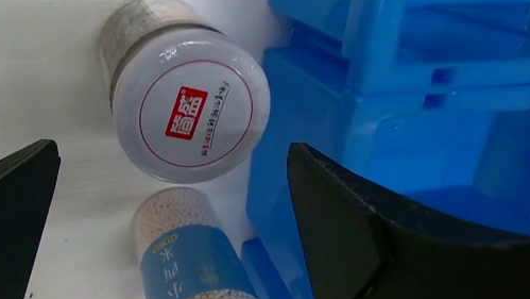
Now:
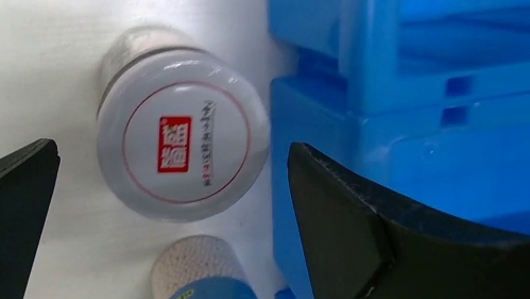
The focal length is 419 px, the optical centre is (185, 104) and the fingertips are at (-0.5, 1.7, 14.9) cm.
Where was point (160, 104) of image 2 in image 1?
[181, 77]
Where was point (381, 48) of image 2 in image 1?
[386, 38]
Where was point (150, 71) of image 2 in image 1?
[175, 46]
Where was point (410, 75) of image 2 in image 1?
[405, 63]
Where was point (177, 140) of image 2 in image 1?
[190, 111]
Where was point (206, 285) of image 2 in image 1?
[189, 232]
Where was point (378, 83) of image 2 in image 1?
[377, 68]
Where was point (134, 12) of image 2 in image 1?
out of view
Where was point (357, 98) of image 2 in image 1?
[357, 80]
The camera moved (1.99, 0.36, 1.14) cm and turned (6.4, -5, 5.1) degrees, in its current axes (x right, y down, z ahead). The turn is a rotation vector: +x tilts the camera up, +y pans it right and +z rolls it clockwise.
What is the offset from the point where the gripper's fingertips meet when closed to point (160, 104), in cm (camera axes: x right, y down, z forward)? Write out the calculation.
Match in image 1: (181, 77)
Lens distortion: small
Without the rotation = (181, 77) rotated by (-6.4, 5, -5.1) degrees = (217, 123)
Shift in x = 217 - 160 = 57 px
Pixels from centre = 217 - 185 = 32 px
Depth = (focal length * move right - pixels from centre * move ahead) / shift = (419 * 1.99 - 32 * 1.14) / 57 = (833.81 - 36.48) / 57 = 797.33 / 57 = 14.0 cm
Right of the camera = (x - centre x) * depth / focal length = (160 - 185) * 14.0 / 419 = -0.8 cm
Down from the camera = (y - centre y) * depth / focal length = (104 - 104) * 14.0 / 419 = 0.0 cm
From the fingertips = (right, down, depth) - fingertips = (-0.8, 0.0, 14.0) - (-0.5, 1.7, 14.9) = (-0.3, -1.7, -0.9) cm
Between the fingers? maybe
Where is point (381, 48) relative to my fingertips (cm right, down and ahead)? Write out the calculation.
Match in image 1: (386, 38)
Lens distortion: small
Without the rotation = (386, 38) rotated by (-6.4, 5, -5.1) degrees = (425, 64)
Shift in x = 425 - 381 = 44 px
Pixels from centre = 425 - 185 = 240 px
Depth = (focal length * move right - pixels from centre * move ahead) / shift = (419 * 1.99 - 240 * 1.14) / 44 = (833.81 - 273.6) / 44 = 560.21 / 44 = 12.7 cm
Right of the camera = (x - centre x) * depth / focal length = (381 - 185) * 12.7 / 419 = 5.9 cm
Down from the camera = (y - centre y) * depth / focal length = (48 - 104) * 12.7 / 419 = -1.7 cm
From the fingertips = (right, down, depth) - fingertips = (5.9, -1.7, 12.7) - (-0.5, 1.7, 14.9) = (6.4, -3.4, -2.2) cm
Between the fingers? no
